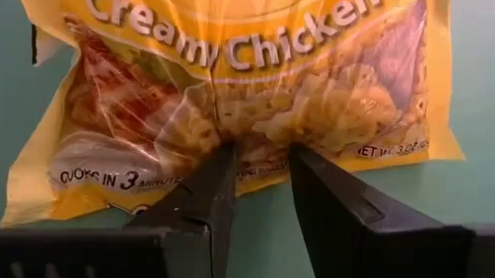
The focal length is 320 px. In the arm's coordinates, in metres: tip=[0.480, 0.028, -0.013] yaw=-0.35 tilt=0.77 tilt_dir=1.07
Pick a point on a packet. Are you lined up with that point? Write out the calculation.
Packet: pixel (258, 39)
Going straight down, the gripper lands at: (271, 164)
Error right in the picture ≈ -0.009 m
Error up in the picture ≈ 0.030 m
Picture right, in the arm's axes = (cos(yaw), sin(yaw)) = (cos(-0.35), sin(-0.35)) = (0.939, -0.343)
Picture up, in the arm's axes = (-sin(yaw), cos(yaw)) = (0.343, 0.939)
Move = error right · picture right + error up · picture up = -0.009 · (0.939, -0.343) + 0.030 · (0.343, 0.939) = (0.002, 0.031) m
New position = tip + move = (0.480, 0.028) + (0.002, 0.031) = (0.482, 0.059) m
Distance to move = √(0.002² + 0.031²) = 0.031 m
Lined up (within 0.02 m)? 0.031 ≥ 0.02, so no
